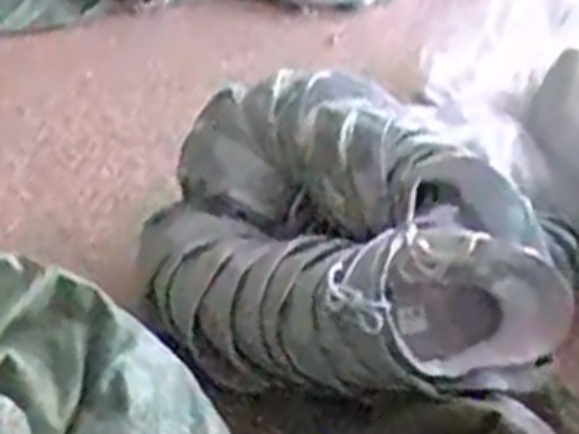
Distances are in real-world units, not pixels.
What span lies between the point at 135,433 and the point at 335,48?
4.024ft

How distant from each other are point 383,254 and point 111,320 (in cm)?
30.5

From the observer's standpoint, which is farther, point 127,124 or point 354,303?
point 127,124

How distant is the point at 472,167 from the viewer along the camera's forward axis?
1119 mm

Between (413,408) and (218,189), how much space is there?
33.9 cm

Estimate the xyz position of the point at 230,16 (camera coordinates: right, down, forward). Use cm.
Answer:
(-11.1, -37.7, 200.5)

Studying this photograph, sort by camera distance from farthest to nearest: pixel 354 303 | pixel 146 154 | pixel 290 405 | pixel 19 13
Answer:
pixel 19 13 > pixel 146 154 > pixel 290 405 > pixel 354 303

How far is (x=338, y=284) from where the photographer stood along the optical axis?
1.036m

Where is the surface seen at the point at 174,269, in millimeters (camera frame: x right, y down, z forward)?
(-127, 59, 1176)

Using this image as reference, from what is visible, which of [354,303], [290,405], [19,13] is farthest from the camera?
[19,13]

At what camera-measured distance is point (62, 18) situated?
193.5cm

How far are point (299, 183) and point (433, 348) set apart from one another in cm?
23.4

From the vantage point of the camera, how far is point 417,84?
1.829 meters

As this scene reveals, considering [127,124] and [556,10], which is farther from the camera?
[556,10]

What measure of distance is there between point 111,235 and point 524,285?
607 millimetres

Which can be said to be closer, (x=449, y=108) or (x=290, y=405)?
(x=290, y=405)

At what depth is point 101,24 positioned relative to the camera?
1.988m

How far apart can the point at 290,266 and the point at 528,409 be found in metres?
0.282

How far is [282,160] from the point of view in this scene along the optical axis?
1173 millimetres

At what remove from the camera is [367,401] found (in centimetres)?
106.0

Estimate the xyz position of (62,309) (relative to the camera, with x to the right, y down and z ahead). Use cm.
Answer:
(-18.4, 7.5, 86.4)

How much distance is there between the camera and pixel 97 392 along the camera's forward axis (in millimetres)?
861

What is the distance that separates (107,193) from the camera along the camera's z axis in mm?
1478
